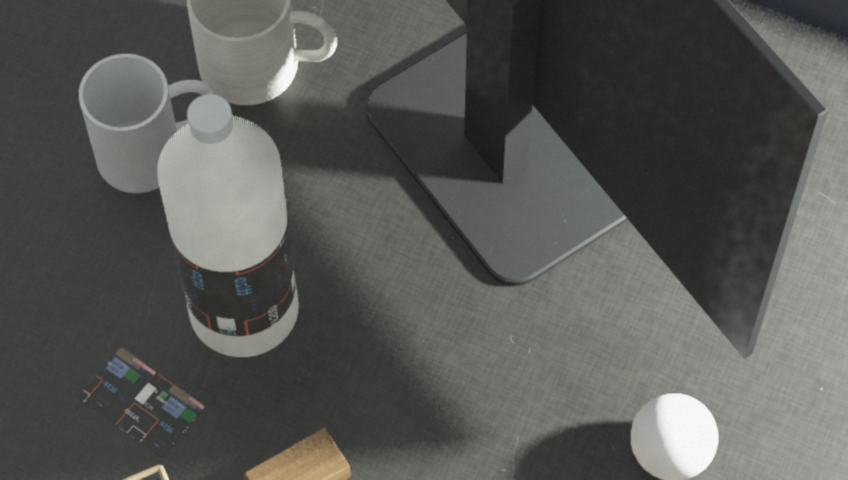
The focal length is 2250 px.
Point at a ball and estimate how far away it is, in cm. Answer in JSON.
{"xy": [674, 437], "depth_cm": 168.9}
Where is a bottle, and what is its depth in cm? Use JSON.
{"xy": [229, 229], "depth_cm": 159.3}
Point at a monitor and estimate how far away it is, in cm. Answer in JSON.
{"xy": [633, 122], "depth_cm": 160.4}
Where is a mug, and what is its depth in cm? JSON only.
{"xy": [127, 104], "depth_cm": 185.9}
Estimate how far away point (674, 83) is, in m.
1.504
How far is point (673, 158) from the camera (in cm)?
157.6
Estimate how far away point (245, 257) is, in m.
1.637
